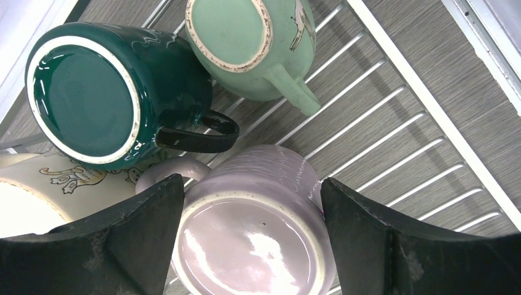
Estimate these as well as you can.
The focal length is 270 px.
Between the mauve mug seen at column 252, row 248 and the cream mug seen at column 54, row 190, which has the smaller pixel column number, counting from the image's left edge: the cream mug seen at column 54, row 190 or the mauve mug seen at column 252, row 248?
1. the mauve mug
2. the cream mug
2
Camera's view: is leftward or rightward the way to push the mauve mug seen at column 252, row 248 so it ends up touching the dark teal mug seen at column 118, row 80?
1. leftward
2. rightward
1
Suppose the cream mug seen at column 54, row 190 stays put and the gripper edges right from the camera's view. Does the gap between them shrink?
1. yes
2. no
2
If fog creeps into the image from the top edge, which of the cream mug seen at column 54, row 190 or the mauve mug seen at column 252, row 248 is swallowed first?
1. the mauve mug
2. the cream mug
2
